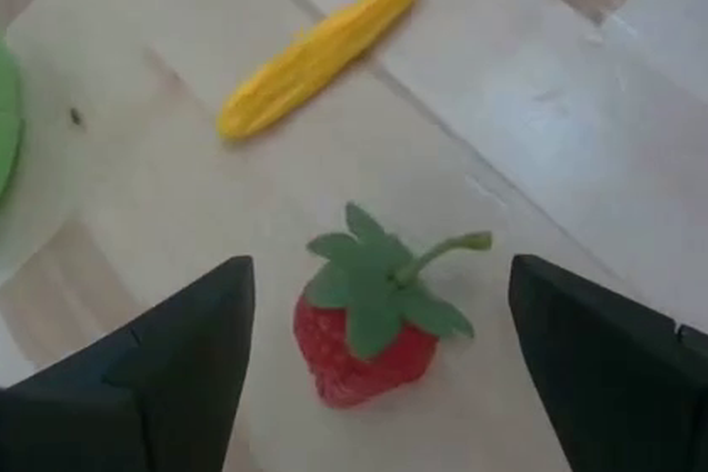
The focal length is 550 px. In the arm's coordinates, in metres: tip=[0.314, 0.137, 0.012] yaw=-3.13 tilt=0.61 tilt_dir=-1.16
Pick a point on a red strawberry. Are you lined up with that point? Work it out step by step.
Red strawberry: at (373, 322)
Spot straight below the gripper: (391, 276)
Gap right in the image ~ -0.002 m
Gap up in the image ~ -0.010 m
Image right, in the arm's axes = (cos(yaw), sin(yaw)) = (cos(-3.13), sin(-3.13)) = (-1.000, -0.012)
Image up, in the arm's axes = (-sin(yaw), cos(yaw)) = (0.012, -1.000)
Move = gap right * image right + gap up * image up = -0.002 * (-1.000, -0.012) + (-0.010) * (0.012, -1.000) = (0.002, 0.010) m
Target = tip + move = (0.314, 0.137) + (0.002, 0.010) = (0.316, 0.147) m
Length of the move = sqrt(0.002**2 + 0.010**2) = 0.010 m
Lined up (within 0.02 m)? 0.010 < 0.02, so yes
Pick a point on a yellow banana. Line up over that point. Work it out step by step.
Yellow banana: at (302, 69)
Spot straight below the gripper: (391, 276)
Gap right in the image ~ -0.026 m
Gap up in the image ~ 0.055 m
Image right, in the arm's axes = (cos(yaw), sin(yaw)) = (cos(-3.13), sin(-3.13)) = (-1.000, -0.012)
Image up, in the arm's axes = (-sin(yaw), cos(yaw)) = (0.012, -1.000)
Move = gap right * image right + gap up * image up = -0.026 * (-1.000, -0.012) + 0.055 * (0.012, -1.000) = (0.027, -0.055) m
Target = tip + move = (0.314, 0.137) + (0.027, -0.055) = (0.341, 0.082) m
Length of the move = sqrt(0.027**2 + (-0.055)**2) = 0.061 m
Lined up before the move (within 0.02 m)? 0.061 >= 0.02, so no
